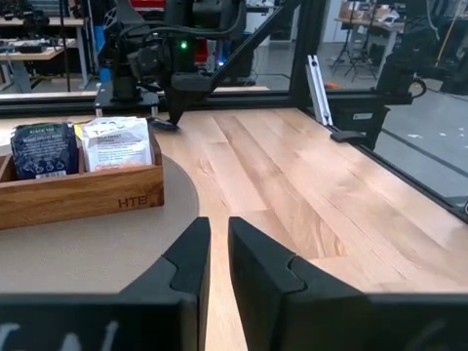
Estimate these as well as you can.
Measured from the camera, the navy sachet is 33.8 cm away.
To line up with the navy sachet, the gripper must shift left.
